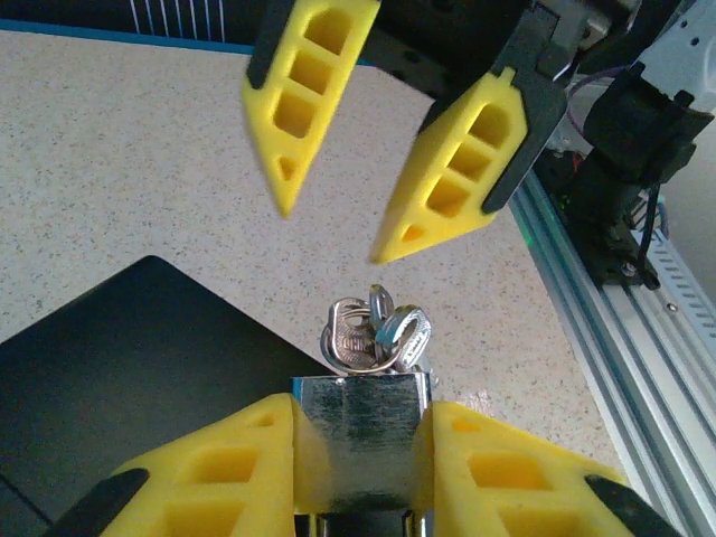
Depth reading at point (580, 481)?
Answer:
6.1 cm
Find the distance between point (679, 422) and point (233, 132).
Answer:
49.0 cm
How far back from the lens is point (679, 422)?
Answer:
33.7 cm
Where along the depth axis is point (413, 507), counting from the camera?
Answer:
8.0 cm
